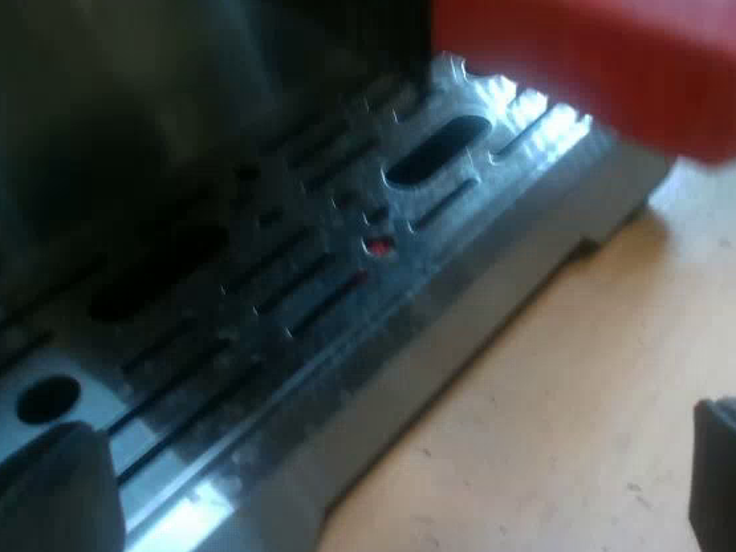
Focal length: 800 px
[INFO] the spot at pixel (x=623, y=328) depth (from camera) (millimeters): 309
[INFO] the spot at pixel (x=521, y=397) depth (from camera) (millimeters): 290
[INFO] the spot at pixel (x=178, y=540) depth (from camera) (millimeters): 205
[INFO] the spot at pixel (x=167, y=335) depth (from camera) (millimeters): 251
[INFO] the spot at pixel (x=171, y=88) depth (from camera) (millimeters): 300
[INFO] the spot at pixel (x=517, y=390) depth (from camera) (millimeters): 292
